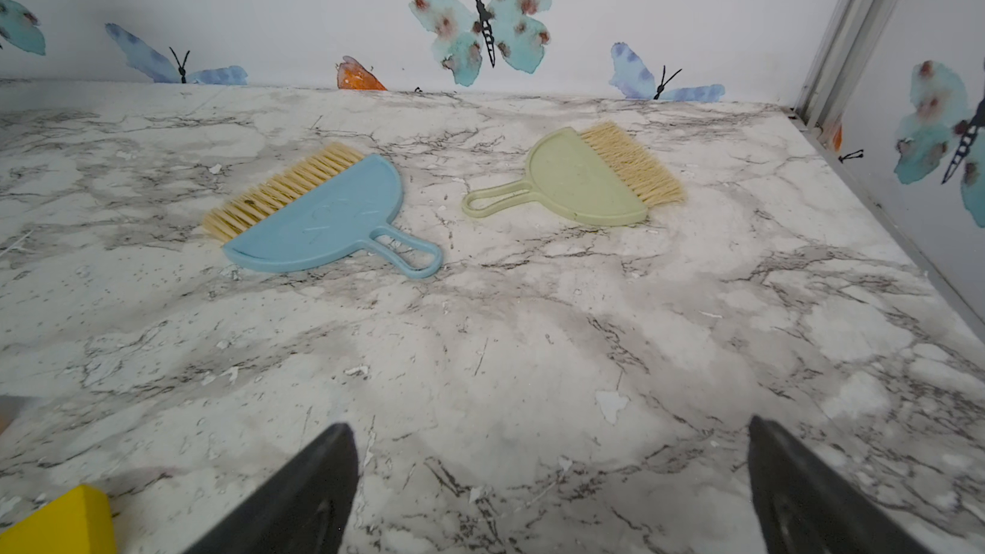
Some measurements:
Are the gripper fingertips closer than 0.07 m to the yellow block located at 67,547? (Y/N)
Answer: N
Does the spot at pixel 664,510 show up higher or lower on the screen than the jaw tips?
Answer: lower
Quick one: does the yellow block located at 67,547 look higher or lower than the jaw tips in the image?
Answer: lower
